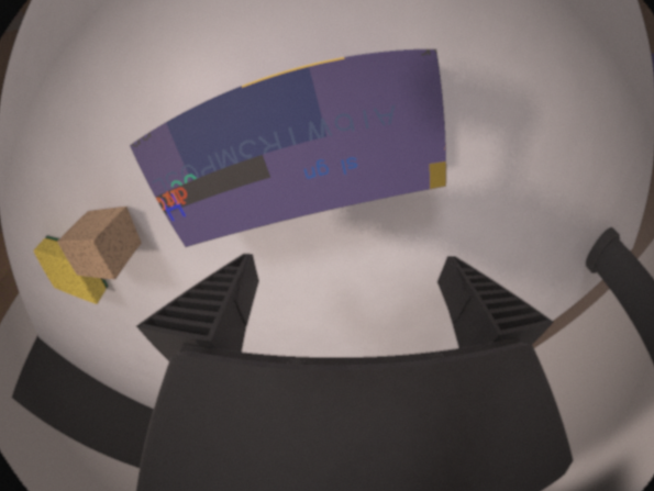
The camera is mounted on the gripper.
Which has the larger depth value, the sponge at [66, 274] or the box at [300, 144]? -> The sponge.
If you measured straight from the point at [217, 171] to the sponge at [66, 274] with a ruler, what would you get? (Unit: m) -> Approx. 0.28 m.
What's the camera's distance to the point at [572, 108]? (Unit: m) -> Approx. 0.11 m.
